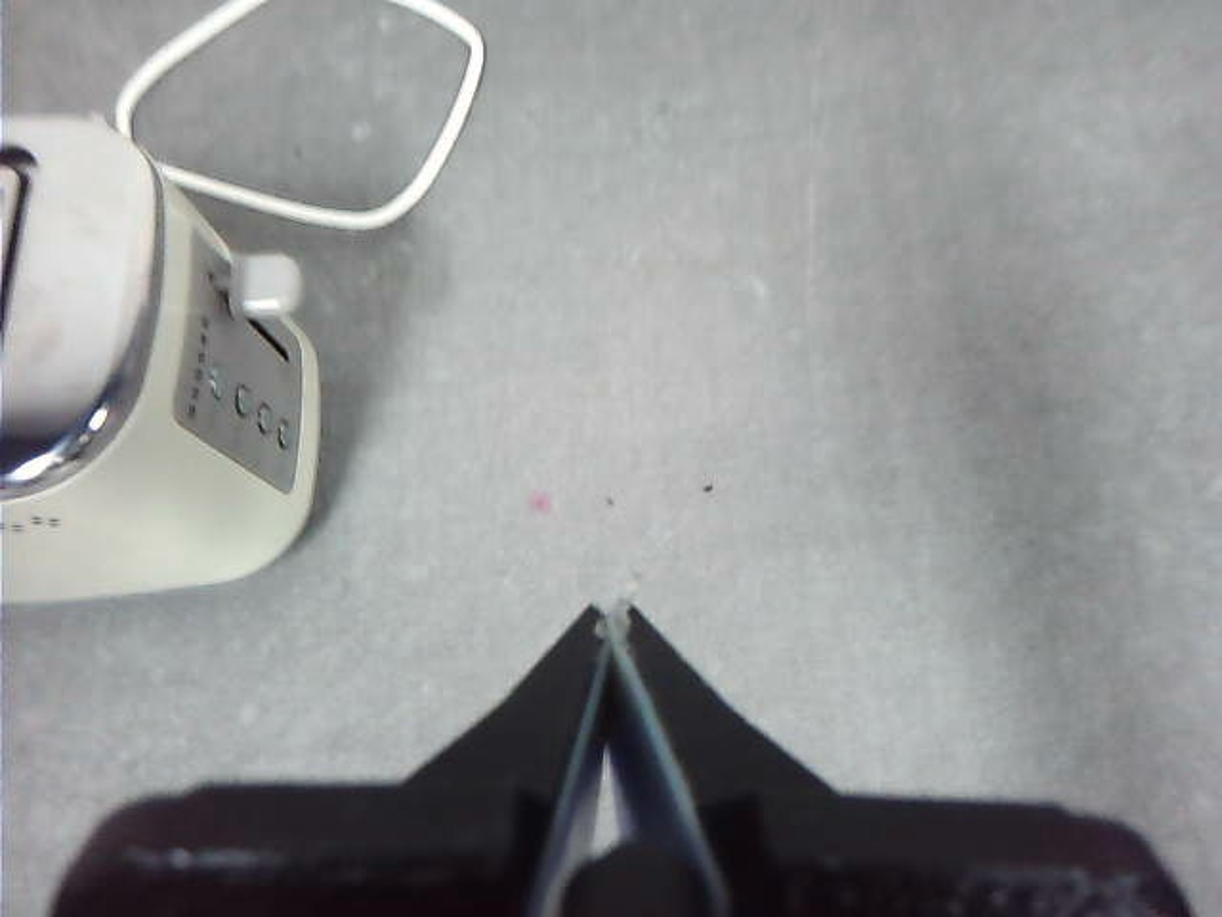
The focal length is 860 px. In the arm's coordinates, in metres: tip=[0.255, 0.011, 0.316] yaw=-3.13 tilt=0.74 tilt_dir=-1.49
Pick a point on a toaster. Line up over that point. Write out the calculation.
Toaster: at (113, 438)
Spot straight below the gripper: (656, 736)
Error right in the picture ≈ -0.178 m
Error up in the picture ≈ 0.083 m
Picture right, in the arm's axes = (cos(yaw), sin(yaw)) = (cos(-3.13), sin(-3.13)) = (-1.000, -0.012)
Picture up, in the arm's axes = (-sin(yaw), cos(yaw)) = (0.012, -1.000)
Move = error right · picture right + error up · picture up = -0.178 · (-1.000, -0.012) + 0.083 · (0.012, -1.000) = (0.179, -0.081) m
Goal = tip + move = (0.255, 0.011) + (0.179, -0.081) = (0.434, -0.070) m
Length of the move = √(0.179² + (-0.081)²) = 0.196 m
Lined up before the move (within 0.02 m)? 0.196 ≥ 0.02, so no
